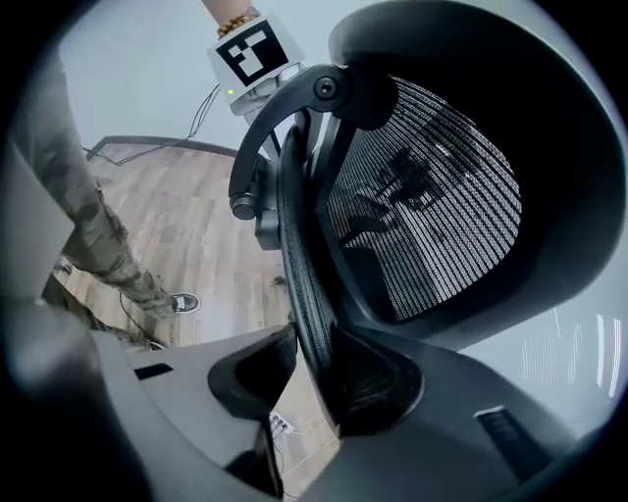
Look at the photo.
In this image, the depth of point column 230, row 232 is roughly 979 mm.
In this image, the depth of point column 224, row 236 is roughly 944 mm.
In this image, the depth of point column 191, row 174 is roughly 1016 mm.
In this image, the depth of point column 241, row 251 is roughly 965 mm.
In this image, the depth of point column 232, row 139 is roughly 1240 mm.
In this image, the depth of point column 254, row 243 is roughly 1045 mm.
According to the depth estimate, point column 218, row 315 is 714 mm from the camera.
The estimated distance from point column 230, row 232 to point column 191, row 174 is 749 mm.
